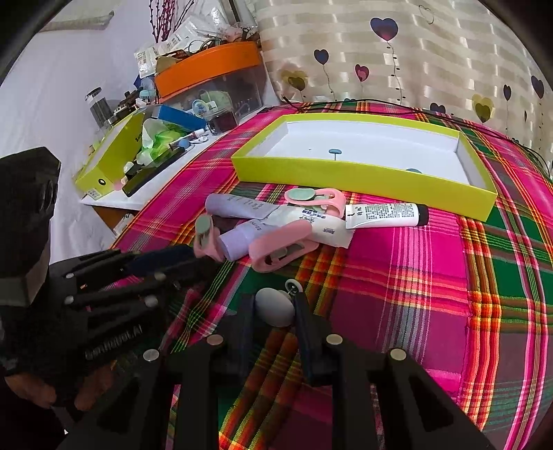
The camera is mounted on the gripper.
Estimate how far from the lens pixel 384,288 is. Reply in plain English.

12.3 centimeters.

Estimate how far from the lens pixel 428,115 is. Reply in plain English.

31.0 centimeters.

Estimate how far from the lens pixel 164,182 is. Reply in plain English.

33.5 centimeters.

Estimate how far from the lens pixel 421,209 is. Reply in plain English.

13.6 centimeters.

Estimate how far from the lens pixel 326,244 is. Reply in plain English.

14.8 centimeters.

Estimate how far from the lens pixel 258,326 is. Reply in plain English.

13.0 centimeters.

